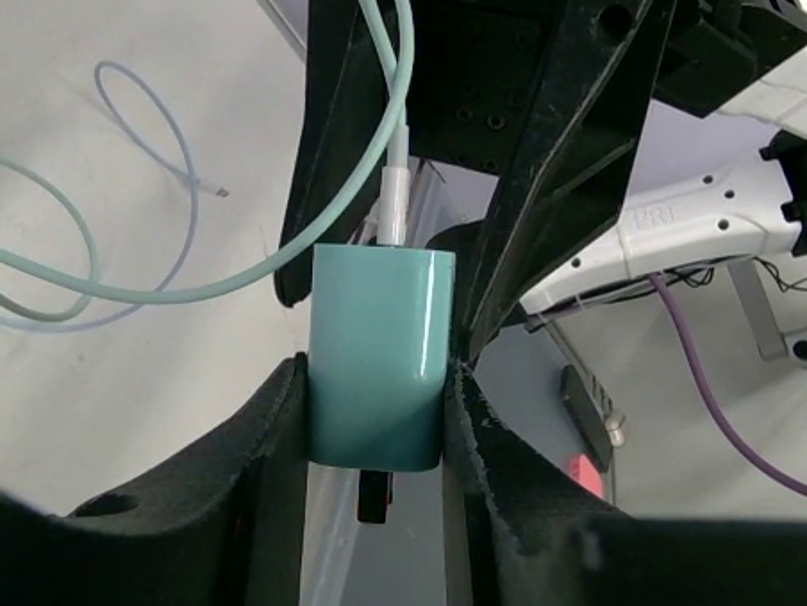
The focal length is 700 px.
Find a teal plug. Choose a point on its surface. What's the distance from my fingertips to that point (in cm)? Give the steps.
Where the fingertips would meet: pixel (381, 377), depth ≈ 14.9 cm
Teal plug: pixel (382, 299), depth ≈ 13.0 cm
Ahead = object depth − fingertip depth = 13.0 − 14.9 = -1.9 cm
Right of the fingertips ≈ 0.1 cm
Down from the fingertips ≈ -1.7 cm
Total distance = √(ahead² + right² + down²) = √((-1.9)² + 0.1² + (-1.7)²) = 2.6 cm
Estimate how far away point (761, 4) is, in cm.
26.6
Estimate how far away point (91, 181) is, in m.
0.42
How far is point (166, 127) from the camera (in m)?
0.49
